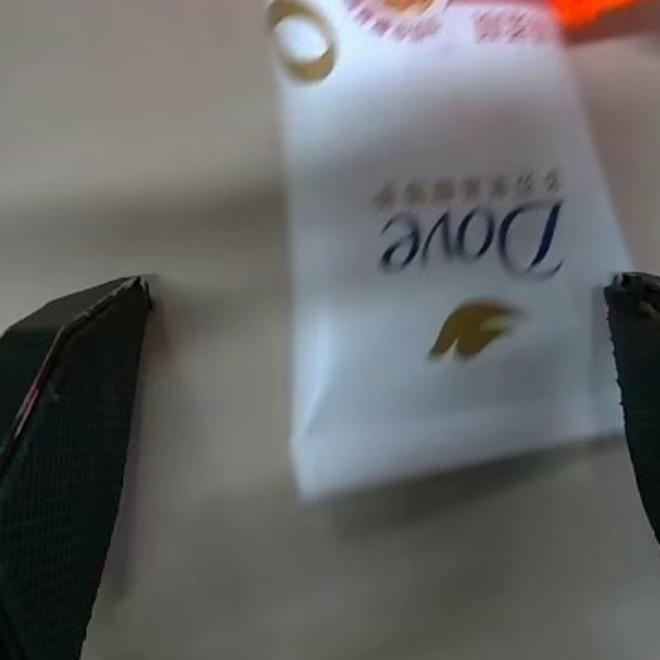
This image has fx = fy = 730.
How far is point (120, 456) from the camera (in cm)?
8.2
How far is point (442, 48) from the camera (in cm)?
10.1
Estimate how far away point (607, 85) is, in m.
0.12
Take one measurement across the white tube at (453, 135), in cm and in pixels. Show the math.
Real span ≈ 4.7 cm
Opposite edges: (283, 148), (587, 125)
Span in the image = √((587 - 283)² + (148 - 125)²) = 305 px
